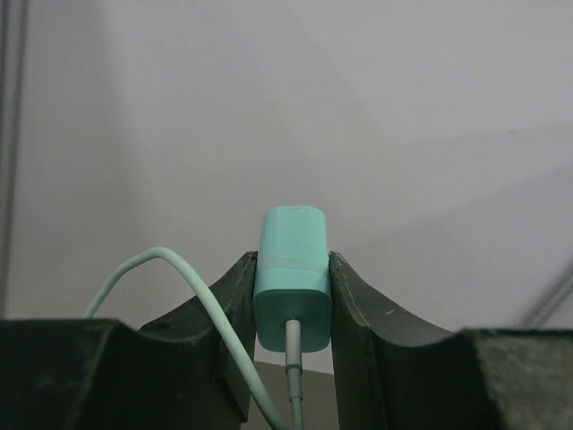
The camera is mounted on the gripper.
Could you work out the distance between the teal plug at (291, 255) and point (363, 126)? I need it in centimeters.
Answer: 54.7
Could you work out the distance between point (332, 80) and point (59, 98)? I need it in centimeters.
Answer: 44.2
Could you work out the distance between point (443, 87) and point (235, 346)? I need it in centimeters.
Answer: 65.1
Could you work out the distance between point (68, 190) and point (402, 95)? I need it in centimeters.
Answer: 61.3
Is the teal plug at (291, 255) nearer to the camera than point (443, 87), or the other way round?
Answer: teal plug at (291, 255)
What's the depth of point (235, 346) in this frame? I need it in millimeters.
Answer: 89
